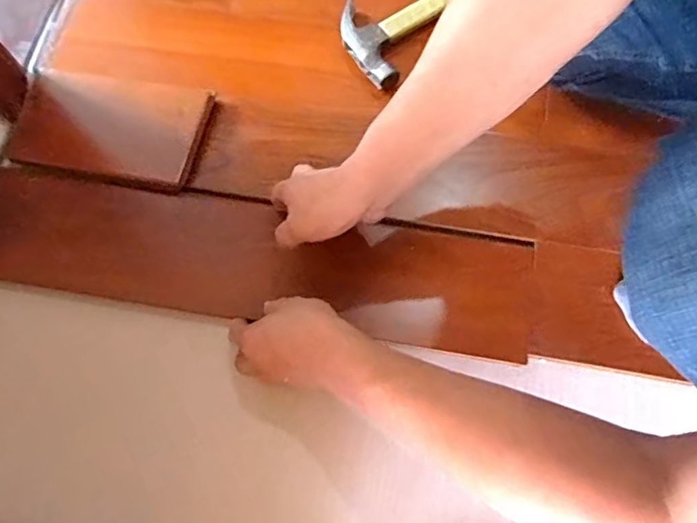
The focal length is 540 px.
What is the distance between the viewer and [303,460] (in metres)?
0.575

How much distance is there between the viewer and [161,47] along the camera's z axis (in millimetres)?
691

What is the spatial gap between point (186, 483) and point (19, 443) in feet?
0.599

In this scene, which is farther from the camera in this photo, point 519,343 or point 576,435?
point 519,343

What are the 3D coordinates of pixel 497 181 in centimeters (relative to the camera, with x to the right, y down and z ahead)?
(16.9, -9.1, 61.1)

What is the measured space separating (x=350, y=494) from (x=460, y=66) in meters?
0.407

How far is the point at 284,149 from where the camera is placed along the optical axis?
63.7 centimetres

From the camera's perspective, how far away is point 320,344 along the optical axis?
43.3 cm

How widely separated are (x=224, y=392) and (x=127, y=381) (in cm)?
11.1

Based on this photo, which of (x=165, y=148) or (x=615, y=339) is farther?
(x=165, y=148)

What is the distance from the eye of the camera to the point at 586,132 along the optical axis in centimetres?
62.2

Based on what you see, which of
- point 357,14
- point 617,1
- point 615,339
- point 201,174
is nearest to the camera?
point 617,1

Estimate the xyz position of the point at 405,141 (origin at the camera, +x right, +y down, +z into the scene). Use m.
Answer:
(0.045, -0.095, 0.430)

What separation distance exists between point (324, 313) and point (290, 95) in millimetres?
322

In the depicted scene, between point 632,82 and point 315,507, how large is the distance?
1.742 ft

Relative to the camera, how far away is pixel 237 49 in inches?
26.87

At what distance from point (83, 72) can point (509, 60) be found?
52.9cm

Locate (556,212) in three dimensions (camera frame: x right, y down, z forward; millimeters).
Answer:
(231, -54, 596)

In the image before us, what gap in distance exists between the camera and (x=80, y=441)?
58.8 cm

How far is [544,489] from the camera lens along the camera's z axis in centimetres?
29.3

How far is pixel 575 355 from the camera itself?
0.535m

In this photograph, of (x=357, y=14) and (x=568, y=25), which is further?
(x=357, y=14)

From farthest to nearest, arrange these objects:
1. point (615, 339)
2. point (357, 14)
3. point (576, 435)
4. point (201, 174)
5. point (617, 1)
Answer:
1. point (357, 14)
2. point (201, 174)
3. point (615, 339)
4. point (617, 1)
5. point (576, 435)
